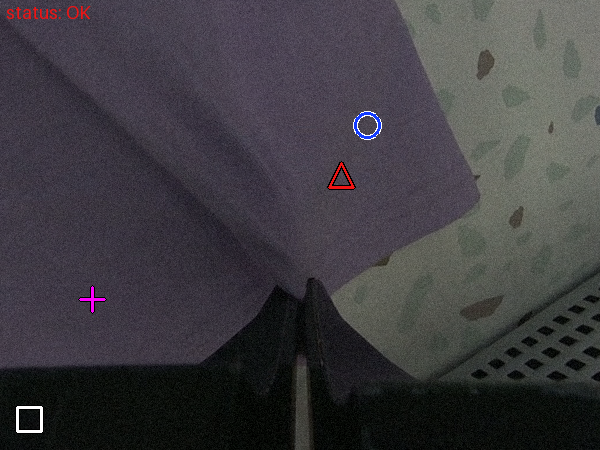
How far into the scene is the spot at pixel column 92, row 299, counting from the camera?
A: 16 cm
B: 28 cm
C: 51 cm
A: 16 cm

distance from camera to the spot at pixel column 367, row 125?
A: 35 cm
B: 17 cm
B: 17 cm

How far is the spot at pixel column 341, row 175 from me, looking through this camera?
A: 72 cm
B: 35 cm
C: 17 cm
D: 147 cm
C: 17 cm

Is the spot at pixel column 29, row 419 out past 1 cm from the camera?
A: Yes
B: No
A: Yes

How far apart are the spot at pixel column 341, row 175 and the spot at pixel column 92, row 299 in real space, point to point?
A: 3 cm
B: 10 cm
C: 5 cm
B: 10 cm

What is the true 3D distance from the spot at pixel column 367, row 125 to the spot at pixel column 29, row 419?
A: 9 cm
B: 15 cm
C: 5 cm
B: 15 cm

